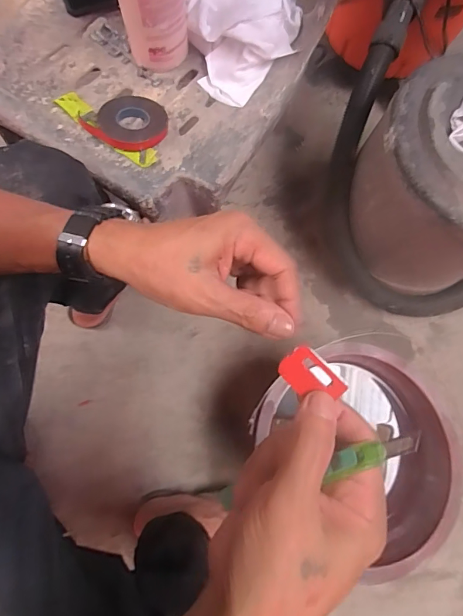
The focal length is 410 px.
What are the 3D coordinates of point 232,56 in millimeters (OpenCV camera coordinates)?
(0, -327, 463)

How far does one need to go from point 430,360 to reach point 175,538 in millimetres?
568

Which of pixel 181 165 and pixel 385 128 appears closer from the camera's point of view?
pixel 181 165

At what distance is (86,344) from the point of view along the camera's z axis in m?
0.813

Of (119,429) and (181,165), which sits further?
(119,429)

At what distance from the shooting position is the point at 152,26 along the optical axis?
0.408 meters

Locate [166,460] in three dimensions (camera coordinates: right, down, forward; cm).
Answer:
(-11.4, 24.4, 80.5)

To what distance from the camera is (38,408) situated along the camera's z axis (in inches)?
31.01

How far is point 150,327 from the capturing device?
828 millimetres

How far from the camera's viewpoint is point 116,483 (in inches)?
31.03

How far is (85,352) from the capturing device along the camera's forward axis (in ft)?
2.659

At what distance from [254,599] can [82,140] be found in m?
0.443

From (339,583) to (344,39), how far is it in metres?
0.903

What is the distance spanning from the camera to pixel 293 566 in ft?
0.759

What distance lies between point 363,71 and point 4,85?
0.543m

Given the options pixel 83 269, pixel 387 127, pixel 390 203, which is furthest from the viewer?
pixel 390 203

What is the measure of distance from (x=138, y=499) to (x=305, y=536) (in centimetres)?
61.5

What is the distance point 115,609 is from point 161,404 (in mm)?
410

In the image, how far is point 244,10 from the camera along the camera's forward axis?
0.429 m

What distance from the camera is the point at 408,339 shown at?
837 mm

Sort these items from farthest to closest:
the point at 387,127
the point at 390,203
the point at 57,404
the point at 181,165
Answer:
the point at 57,404 → the point at 390,203 → the point at 387,127 → the point at 181,165

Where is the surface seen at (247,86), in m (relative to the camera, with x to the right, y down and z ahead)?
(0.021, -0.293, 0.478)

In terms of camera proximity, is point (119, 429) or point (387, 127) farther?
point (119, 429)
